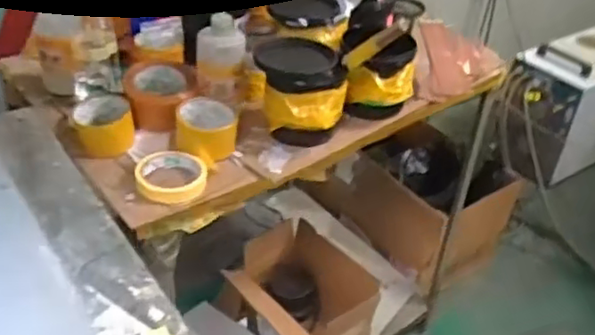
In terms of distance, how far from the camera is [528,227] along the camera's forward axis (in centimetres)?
216.4

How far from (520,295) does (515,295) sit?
0.014 metres

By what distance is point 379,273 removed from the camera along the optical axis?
171.0 centimetres

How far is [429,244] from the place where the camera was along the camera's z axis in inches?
70.54

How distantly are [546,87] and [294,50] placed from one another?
4.809ft

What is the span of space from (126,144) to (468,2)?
1.808 metres

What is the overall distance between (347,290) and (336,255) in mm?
81

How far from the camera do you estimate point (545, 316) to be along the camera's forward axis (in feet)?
5.649

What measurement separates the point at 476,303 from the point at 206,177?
1.198 meters

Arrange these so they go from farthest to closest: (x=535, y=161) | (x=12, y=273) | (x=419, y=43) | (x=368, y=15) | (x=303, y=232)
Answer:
(x=535, y=161), (x=303, y=232), (x=419, y=43), (x=368, y=15), (x=12, y=273)

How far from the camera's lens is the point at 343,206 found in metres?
1.988

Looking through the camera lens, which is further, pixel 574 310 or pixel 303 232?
pixel 574 310

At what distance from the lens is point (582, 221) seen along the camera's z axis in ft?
6.524

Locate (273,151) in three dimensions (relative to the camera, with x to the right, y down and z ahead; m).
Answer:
(-0.036, -0.025, 0.957)

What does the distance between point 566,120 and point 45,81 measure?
169.6cm

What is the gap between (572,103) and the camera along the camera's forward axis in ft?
6.873

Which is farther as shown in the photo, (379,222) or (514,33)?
(514,33)

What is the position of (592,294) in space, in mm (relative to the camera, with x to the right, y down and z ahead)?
(790, 339, 1692)

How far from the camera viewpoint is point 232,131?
93.4 centimetres

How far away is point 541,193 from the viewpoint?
209.5cm

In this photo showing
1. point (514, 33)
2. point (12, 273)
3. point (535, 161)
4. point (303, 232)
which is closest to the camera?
point (12, 273)

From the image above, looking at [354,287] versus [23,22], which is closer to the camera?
[23,22]

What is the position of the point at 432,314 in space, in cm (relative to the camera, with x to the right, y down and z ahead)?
(37.6, 41.0, 176.1)
